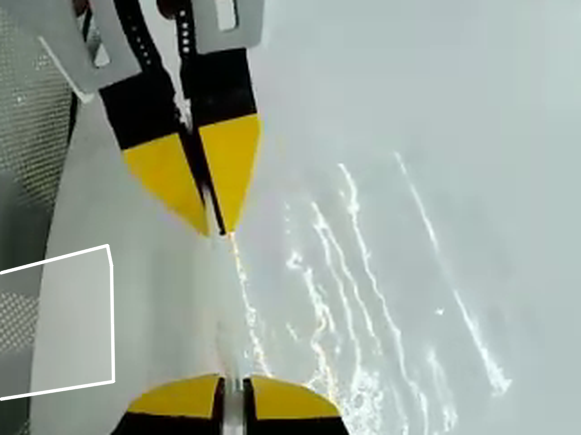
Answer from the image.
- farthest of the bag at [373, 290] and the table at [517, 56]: the table
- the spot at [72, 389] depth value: 14 centimetres
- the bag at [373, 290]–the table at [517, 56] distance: 37 centimetres
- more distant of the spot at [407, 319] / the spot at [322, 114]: the spot at [322, 114]
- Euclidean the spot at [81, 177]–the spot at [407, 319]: 20 centimetres
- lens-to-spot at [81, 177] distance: 19 centimetres
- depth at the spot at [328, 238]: 21 centimetres
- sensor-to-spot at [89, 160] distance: 19 centimetres
